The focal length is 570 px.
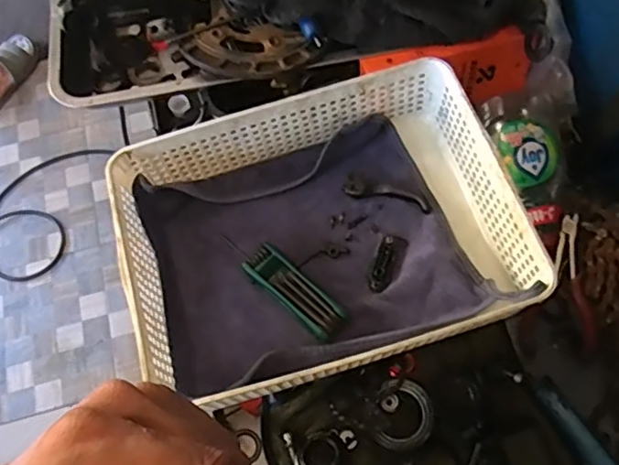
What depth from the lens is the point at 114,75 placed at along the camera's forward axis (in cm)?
62.4

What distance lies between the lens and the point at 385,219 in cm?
55.8

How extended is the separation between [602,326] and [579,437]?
100 millimetres

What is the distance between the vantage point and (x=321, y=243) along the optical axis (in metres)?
0.552

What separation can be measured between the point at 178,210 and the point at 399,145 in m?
0.234

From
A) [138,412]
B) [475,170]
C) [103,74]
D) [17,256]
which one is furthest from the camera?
[17,256]

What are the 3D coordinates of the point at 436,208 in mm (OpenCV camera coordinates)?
(123, -24, 554)

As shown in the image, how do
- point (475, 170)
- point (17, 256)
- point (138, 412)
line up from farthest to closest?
point (17, 256) > point (475, 170) > point (138, 412)

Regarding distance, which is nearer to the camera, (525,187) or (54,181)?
(525,187)

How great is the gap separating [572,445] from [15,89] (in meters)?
1.788

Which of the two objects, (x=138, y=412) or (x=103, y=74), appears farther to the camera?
(x=103, y=74)

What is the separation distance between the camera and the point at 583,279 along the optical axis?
20.62 inches

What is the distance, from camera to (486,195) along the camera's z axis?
0.514m

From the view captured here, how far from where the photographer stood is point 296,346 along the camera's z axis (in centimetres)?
51.2

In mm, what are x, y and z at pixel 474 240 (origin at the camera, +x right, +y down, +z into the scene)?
(156, 7, 540)

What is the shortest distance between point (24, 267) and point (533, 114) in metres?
1.379

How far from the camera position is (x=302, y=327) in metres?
0.514

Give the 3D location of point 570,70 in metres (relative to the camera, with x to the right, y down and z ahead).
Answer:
(0.255, -0.159, 0.559)

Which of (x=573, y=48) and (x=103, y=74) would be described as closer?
(x=573, y=48)

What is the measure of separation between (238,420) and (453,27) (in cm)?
42.4

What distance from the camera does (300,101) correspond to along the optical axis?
1.743 ft

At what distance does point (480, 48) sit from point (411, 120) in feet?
0.310

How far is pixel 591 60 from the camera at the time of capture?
0.532 meters
